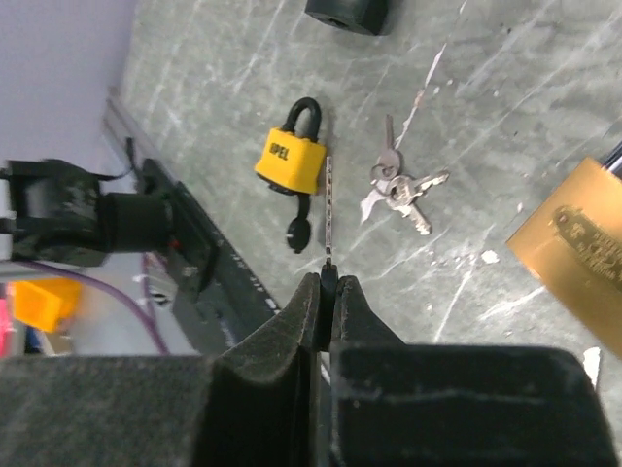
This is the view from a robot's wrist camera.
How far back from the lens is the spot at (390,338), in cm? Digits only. 8.6
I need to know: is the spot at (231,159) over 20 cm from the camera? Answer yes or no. Yes.
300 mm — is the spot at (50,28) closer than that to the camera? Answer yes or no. No.
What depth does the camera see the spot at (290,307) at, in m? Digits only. 0.110
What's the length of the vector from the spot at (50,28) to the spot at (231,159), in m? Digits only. 0.371
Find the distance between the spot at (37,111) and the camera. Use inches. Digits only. 24.3
